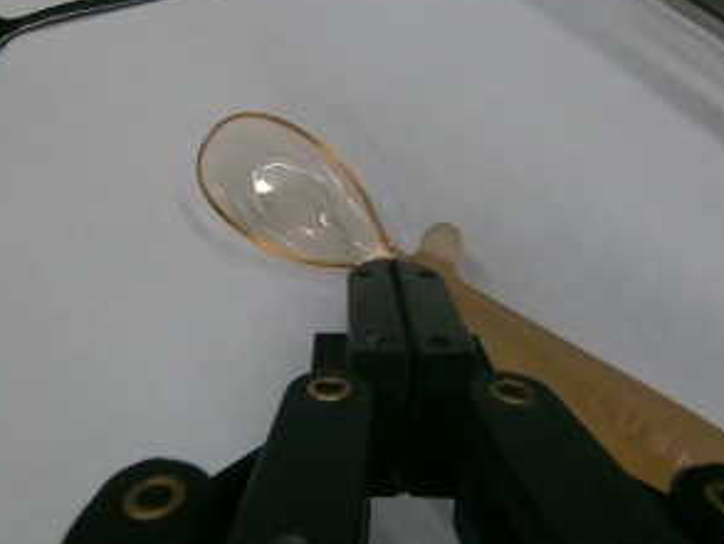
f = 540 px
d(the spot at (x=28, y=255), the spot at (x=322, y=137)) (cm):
7.5
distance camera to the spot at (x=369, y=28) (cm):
15.3
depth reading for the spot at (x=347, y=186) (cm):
13.0
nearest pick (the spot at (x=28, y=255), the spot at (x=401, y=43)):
spot at (x=28, y=255)
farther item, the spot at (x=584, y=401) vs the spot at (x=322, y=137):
spot at (x=322, y=137)
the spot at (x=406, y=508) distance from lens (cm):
9.1
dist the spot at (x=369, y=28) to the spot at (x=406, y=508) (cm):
12.6
